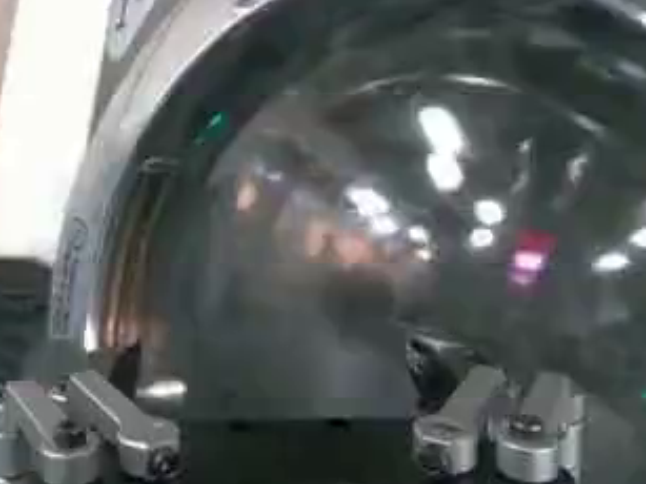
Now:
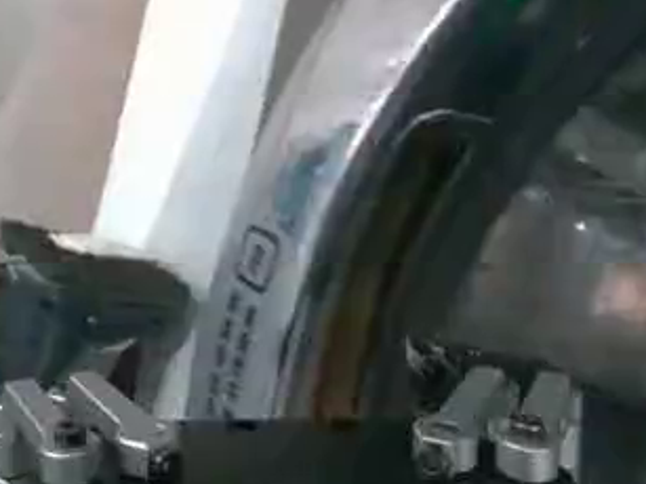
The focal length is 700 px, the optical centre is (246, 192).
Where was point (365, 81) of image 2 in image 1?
[116, 146]
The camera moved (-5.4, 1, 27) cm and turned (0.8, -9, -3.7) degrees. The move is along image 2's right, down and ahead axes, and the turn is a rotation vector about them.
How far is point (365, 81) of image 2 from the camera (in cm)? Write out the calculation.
Same point in image 1: (116, 146)
Lens distortion: small
Corrected for the turn = (116, 146) rotated by (-0.8, 9, 3.7) degrees = (230, 152)
Shift in x = 230 - 365 = -135 px
Pixels from centre = 230 - 246 = -16 px
Depth = (focal length * move right - pixels from centre * move ahead) / shift = (700 * (-5.4) - (-16) * 27) / (-135) = (-3780 - (-432)) / (-135) = -3348 / (-135) = 24.8 cm
